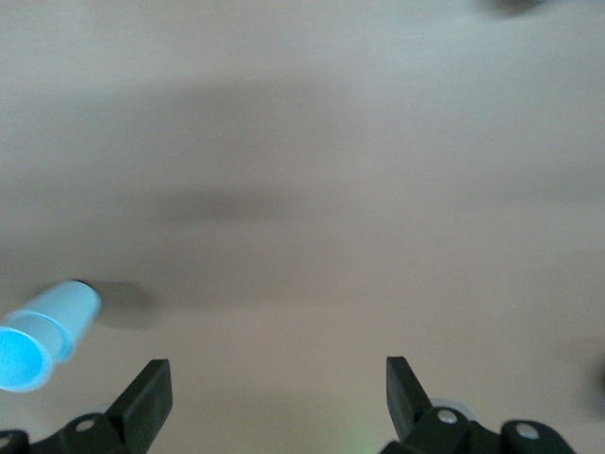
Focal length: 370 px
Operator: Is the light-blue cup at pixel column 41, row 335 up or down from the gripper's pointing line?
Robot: down
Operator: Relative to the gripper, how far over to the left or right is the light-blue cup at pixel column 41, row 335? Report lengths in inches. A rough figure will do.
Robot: 10 in left
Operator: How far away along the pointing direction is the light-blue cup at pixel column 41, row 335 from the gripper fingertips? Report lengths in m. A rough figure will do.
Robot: 0.21 m
